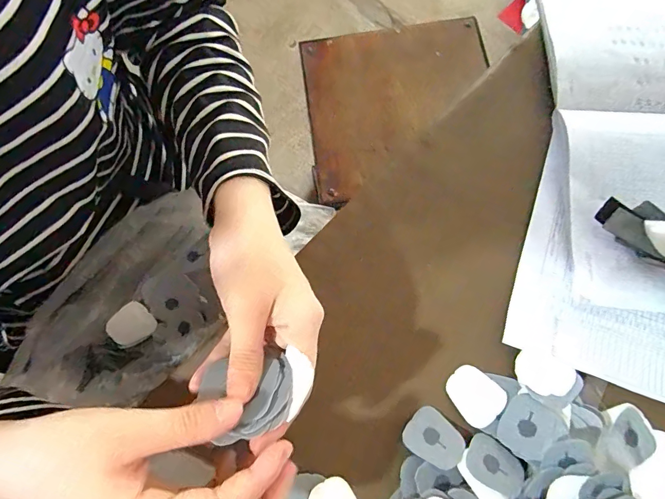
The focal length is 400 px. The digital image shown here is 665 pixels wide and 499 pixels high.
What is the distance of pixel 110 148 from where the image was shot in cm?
29.9

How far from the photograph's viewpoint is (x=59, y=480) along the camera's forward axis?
0.193 m

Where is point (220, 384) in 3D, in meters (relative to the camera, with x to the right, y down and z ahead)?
(-0.068, 0.082, 0.246)

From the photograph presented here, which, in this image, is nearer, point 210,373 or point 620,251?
point 210,373

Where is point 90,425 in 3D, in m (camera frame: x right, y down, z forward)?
(-0.120, 0.087, 0.201)

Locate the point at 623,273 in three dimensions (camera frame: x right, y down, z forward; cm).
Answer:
(22.1, 1.8, 30.6)

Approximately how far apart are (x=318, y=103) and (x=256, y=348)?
0.495m

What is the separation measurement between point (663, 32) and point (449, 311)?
313 mm

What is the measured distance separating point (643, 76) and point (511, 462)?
1.081 ft

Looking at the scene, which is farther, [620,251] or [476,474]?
[620,251]

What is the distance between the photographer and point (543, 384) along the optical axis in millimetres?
286

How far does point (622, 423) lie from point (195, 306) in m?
0.351

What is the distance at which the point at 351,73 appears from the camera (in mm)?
633

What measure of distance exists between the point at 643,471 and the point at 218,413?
11.14 inches

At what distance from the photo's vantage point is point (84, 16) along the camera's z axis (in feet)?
0.791

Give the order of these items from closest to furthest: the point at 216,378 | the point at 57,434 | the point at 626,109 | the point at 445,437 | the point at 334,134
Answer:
the point at 57,434, the point at 216,378, the point at 445,437, the point at 626,109, the point at 334,134

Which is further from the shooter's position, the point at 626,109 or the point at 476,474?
the point at 626,109

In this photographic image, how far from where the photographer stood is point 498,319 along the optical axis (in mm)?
304

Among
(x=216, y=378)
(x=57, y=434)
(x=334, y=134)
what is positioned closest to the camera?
(x=57, y=434)

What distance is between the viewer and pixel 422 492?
26.5cm

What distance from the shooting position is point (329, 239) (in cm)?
32.5

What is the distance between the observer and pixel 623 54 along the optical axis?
0.346 metres

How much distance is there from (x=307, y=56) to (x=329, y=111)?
0.108m
